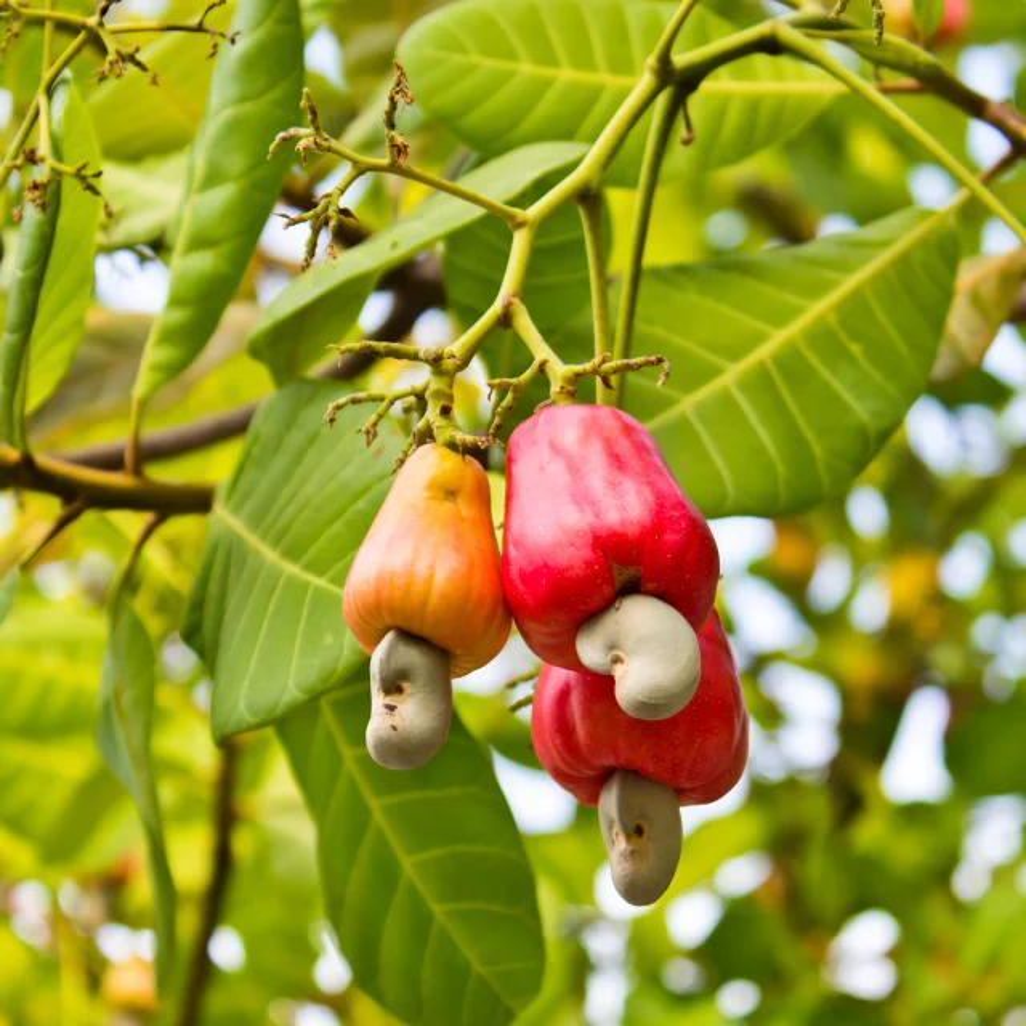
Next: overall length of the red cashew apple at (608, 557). 10.2 cm
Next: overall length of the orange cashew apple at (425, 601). 9.9 cm
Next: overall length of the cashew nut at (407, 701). 4.1 cm
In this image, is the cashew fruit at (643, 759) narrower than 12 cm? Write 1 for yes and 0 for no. 1
